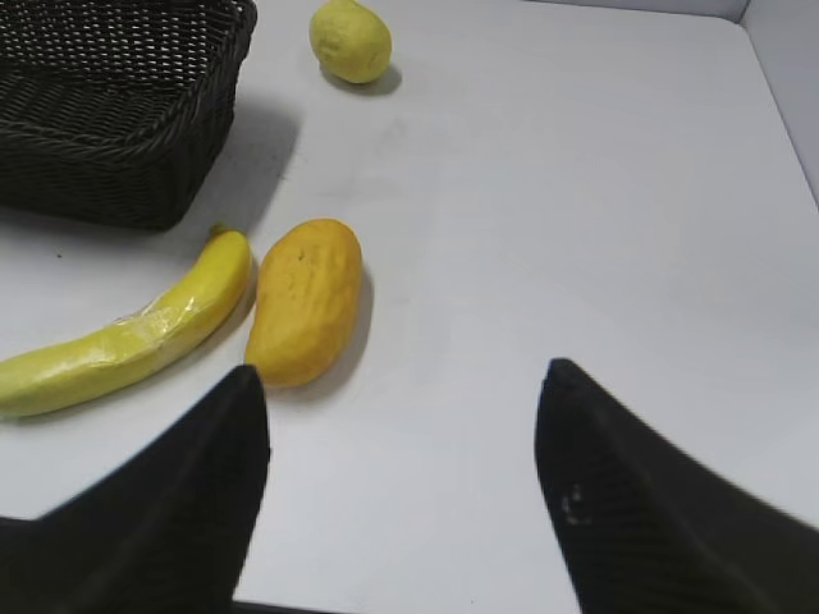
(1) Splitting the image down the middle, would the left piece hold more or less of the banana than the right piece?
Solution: more
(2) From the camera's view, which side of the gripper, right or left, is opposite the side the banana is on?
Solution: right
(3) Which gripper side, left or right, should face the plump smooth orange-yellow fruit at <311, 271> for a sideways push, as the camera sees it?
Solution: left
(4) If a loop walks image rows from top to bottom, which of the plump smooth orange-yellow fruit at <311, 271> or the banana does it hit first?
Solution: the plump smooth orange-yellow fruit
